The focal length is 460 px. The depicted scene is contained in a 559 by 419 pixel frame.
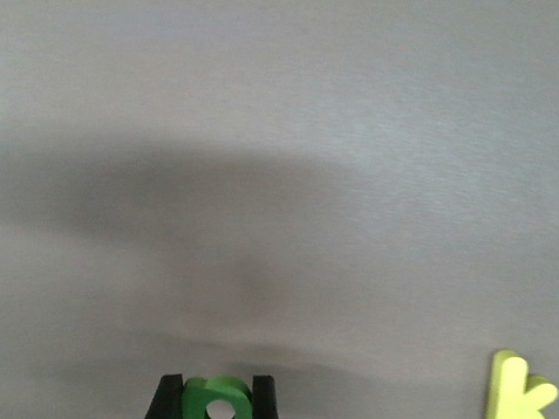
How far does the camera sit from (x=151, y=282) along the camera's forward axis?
0.171 m

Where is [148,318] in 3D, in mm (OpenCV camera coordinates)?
(-51, 43, 172)

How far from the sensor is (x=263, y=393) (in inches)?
5.55

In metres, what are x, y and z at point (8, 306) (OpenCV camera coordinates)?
(-0.108, 0.038, 0.171)

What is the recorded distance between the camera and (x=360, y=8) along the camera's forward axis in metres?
0.163

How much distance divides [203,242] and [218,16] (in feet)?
0.267

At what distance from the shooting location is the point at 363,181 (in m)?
0.168

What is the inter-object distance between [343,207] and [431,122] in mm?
43

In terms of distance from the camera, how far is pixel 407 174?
0.552 ft

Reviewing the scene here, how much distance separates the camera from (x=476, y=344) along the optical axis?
0.174 m

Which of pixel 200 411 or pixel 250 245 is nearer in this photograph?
pixel 200 411

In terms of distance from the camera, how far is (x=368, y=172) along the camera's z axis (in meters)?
0.168

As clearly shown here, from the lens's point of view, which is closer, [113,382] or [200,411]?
[200,411]

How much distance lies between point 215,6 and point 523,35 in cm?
10.7

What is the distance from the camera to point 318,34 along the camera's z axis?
164 mm

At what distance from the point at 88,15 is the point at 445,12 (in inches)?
4.97

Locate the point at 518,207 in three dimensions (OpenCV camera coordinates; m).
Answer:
(0.086, 0.000, 0.170)

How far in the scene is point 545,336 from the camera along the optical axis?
6.83 inches

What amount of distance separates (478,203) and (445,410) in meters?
0.081

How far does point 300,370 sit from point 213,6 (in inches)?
5.46

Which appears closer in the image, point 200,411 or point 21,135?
point 200,411
